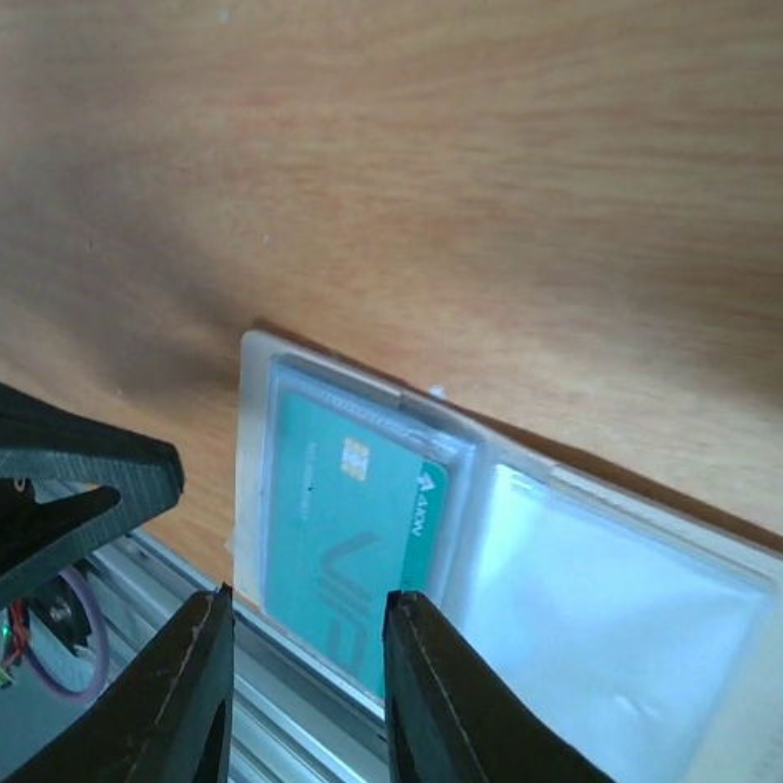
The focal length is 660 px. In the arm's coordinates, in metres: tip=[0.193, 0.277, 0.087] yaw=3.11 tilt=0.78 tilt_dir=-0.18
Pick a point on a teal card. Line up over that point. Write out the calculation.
Teal card: pixel (359, 506)
Spot straight below the gripper: (539, 467)
Gap right in the image: about -0.046 m
Gap up in the image: about -0.026 m
Image right, in the arm's axes = (cos(yaw), sin(yaw)) = (cos(3.11), sin(3.11)) = (-1.000, 0.032)
Image up, in the arm's axes = (-sin(yaw), cos(yaw)) = (-0.032, -1.000)
Move = gap right * image right + gap up * image up = -0.046 * (-1.000, 0.032) + (-0.026) * (-0.032, -1.000) = (0.047, 0.025) m
New position = tip + move = (0.193, 0.277) + (0.047, 0.025) = (0.240, 0.302) m
Distance to move = sqrt(0.047^2 + 0.025^2) = 0.053 m
Lined up already (within 0.02 m)? 0.053 >= 0.02, so no
